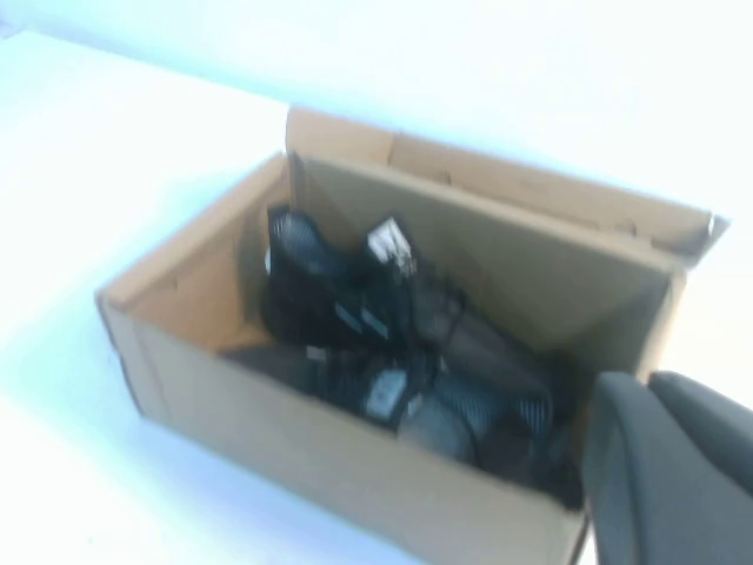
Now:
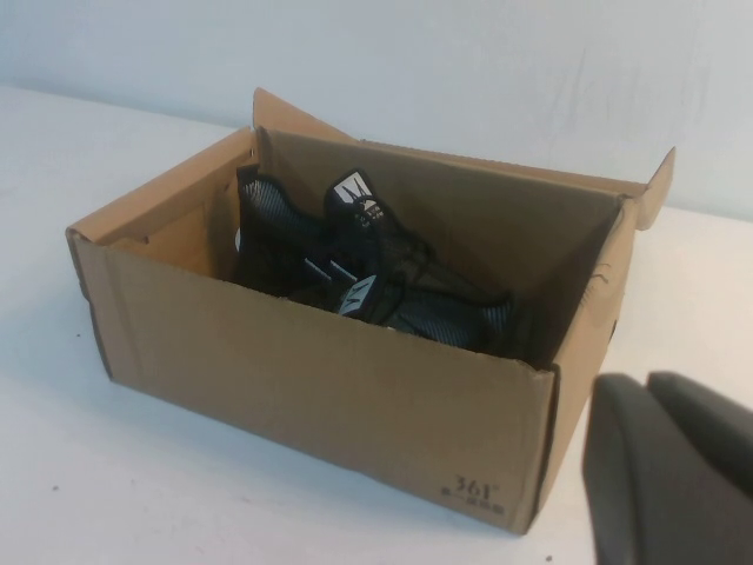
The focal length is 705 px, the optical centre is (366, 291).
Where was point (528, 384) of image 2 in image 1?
[558, 525]
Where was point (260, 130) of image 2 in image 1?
[293, 155]
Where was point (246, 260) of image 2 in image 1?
[275, 291]
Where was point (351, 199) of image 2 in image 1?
[384, 250]
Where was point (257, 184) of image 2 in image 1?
[287, 220]
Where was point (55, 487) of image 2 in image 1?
[89, 542]
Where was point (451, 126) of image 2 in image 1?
[494, 117]
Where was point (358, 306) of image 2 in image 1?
[387, 410]
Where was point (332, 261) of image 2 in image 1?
[363, 309]
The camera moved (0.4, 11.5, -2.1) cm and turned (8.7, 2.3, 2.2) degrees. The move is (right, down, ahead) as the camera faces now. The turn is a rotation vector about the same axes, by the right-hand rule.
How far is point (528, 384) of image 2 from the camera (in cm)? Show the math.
In image 1: (558, 525)
Lens distortion: small
Corrected for the turn = (558, 525) rotated by (-8.7, -2.3, -2.2) degrees = (551, 640)
Parallax in y = 640 - 384 = 256 px
Pixels from centre = 640 - 291 = 349 px
Depth = (focal length * move down - pixels from centre * move ahead) / parallax = (705 * 11.5 - 349 * (-2.1)) / 256 = (8107.5 - (-732.9)) / 256 = 8840.4 / 256 = 34.5 cm
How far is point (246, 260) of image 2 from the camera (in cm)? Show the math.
In image 1: (275, 291)
Lens distortion: small
Corrected for the turn = (275, 291) rotated by (-8.7, -2.3, -2.2) degrees = (247, 403)
Parallax in y = 403 - 260 = 143 px
Pixels from centre = 403 - 291 = 112 px
Depth = (focal length * move down - pixels from centre * move ahead) / parallax = (705 * 11.5 - 112 * (-2.1)) / 143 = (8107.5 - (-235.2)) / 143 = 8342.7 / 143 = 58.3 cm
